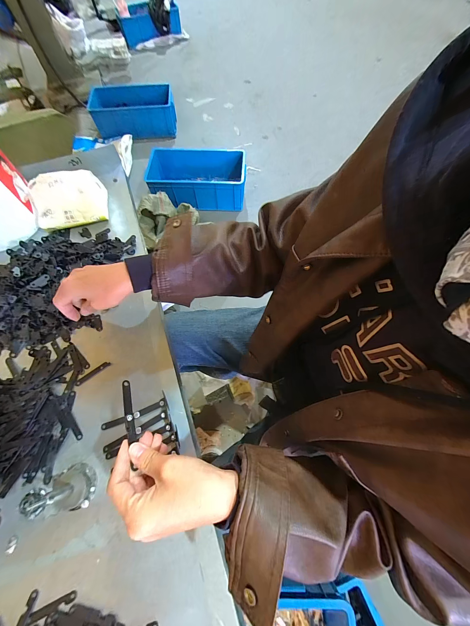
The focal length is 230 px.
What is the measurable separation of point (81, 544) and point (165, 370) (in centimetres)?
21.4

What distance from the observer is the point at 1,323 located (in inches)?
14.81

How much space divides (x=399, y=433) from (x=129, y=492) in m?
0.220

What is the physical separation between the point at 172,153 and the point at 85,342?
1564mm

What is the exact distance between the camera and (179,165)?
156.5 centimetres

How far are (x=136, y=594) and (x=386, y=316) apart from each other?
0.387m

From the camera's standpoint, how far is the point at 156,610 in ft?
0.832

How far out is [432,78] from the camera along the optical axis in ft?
0.502

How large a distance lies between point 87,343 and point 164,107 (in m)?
1.969

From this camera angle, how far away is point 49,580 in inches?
10.39

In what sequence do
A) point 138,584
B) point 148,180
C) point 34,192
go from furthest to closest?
point 148,180 > point 34,192 > point 138,584

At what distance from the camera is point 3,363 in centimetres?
35.7

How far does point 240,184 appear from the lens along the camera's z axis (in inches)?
54.67

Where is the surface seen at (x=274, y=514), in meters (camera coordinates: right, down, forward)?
(0.032, 0.165, 0.192)

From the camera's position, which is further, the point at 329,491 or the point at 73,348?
the point at 73,348

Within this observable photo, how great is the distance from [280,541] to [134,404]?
233 millimetres

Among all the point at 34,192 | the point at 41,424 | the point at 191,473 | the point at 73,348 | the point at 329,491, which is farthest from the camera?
the point at 34,192

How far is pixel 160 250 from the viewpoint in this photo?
0.959ft

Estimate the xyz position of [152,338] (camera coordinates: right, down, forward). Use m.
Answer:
(-0.130, 0.040, 0.371)

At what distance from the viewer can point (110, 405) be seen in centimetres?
33.0

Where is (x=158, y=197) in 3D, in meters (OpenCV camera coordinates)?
(-0.397, -0.601, 1.223)

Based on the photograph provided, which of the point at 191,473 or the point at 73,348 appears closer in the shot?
the point at 191,473

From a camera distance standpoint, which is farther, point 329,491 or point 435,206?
point 329,491
